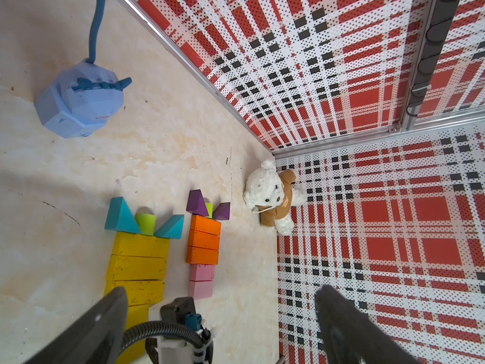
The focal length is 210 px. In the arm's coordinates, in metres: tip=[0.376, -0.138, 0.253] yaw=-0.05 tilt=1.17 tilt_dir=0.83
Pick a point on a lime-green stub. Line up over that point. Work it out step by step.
Lime-green stub: pixel (146, 223)
Going straight down, the gripper lands at: (38, 272)
Gap right in the image: about 0.117 m
Gap up in the image: about 0.060 m
Image right, in the arm's axes = (cos(yaw), sin(yaw)) = (cos(-0.05), sin(-0.05)) = (0.999, -0.050)
Image up, in the arm's axes = (-sin(yaw), cos(yaw)) = (0.050, 0.999)
Move = gap right * image right + gap up * image up = 0.117 * (0.999, -0.050) + 0.060 * (0.050, 0.999) = (0.120, 0.054) m
Target = tip + move = (0.376, -0.138) + (0.120, 0.054) = (0.496, -0.084) m
Distance to move = sqrt(0.120^2 + 0.054^2) = 0.132 m
Lined up before the move (within 0.02 m)? 0.132 >= 0.02, so no
